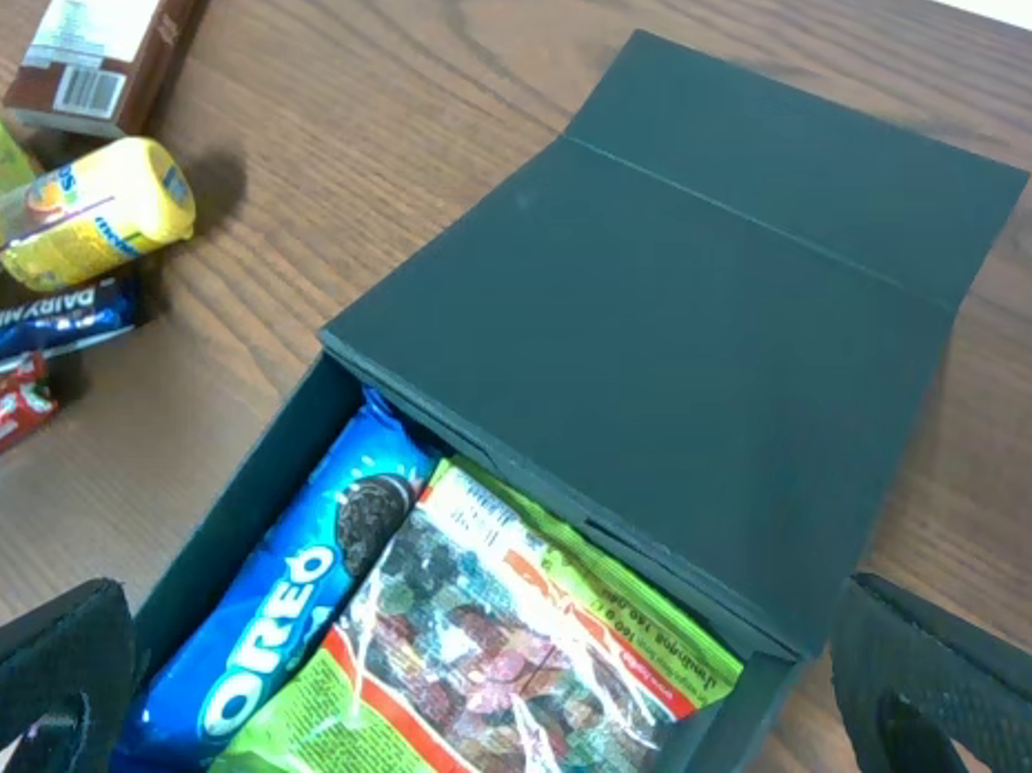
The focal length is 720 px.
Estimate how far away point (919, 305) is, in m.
0.309
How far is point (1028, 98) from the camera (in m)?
0.333
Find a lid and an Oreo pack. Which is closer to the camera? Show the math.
Lid: at (700, 263), depth ≈ 31.7 cm
Oreo pack: at (267, 618), depth ≈ 28.5 cm
Depths: 28.5 < 31.7
Answer: Oreo pack
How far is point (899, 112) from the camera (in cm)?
34.4
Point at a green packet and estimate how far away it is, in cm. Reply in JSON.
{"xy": [500, 638], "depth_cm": 28.3}
